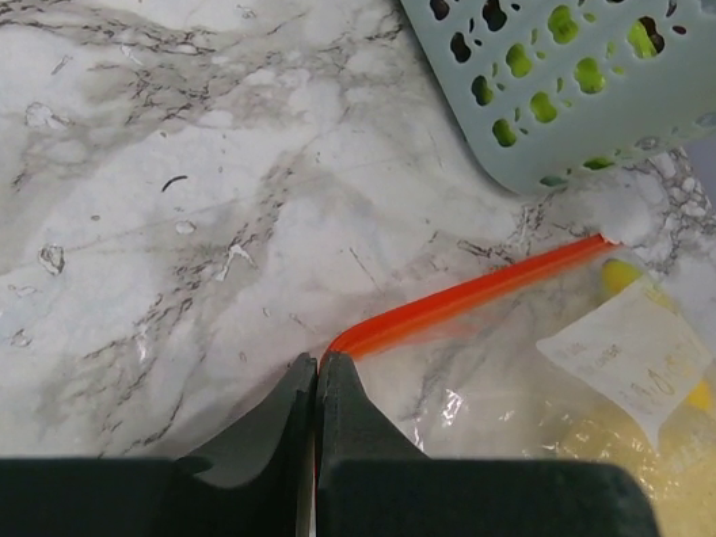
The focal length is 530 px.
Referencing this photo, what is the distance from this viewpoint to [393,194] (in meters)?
0.237

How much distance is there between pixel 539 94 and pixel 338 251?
109 millimetres

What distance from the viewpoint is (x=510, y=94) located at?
0.238 metres

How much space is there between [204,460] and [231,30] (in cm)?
18.9

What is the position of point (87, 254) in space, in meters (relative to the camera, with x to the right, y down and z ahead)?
(-0.081, -0.004, 0.158)

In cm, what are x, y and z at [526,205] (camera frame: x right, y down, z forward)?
(9.1, -3.4, 29.1)

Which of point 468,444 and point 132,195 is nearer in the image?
point 132,195

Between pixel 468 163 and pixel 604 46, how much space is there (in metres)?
0.085

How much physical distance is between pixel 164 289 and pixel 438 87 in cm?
18.1

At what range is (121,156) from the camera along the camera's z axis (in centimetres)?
17.3

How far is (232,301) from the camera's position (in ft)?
0.587

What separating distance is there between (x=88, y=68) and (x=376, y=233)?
12.0 centimetres

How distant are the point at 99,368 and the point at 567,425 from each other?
0.176 metres

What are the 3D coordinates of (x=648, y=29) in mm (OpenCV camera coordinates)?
(101, -83, 189)

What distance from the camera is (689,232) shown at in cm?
39.8

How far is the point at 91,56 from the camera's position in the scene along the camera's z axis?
0.585ft

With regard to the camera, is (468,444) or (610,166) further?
(610,166)

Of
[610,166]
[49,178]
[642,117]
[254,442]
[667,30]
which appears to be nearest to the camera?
[254,442]

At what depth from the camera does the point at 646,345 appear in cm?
23.3

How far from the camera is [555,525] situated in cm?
3.0

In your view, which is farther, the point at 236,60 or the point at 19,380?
the point at 236,60

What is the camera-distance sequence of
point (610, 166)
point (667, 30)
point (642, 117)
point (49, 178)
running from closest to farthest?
point (49, 178) < point (667, 30) < point (642, 117) < point (610, 166)

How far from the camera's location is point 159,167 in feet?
0.589
